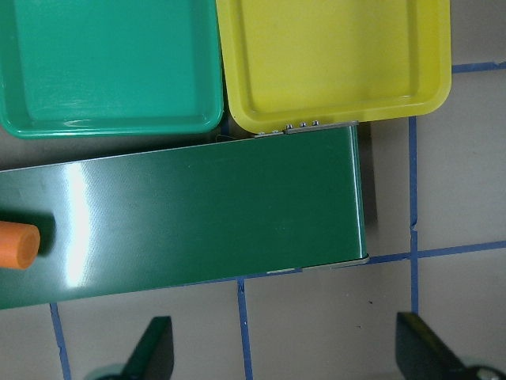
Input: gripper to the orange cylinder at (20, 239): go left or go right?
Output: Left
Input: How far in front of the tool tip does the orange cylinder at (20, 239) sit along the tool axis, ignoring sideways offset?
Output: Approx. 200 millimeters
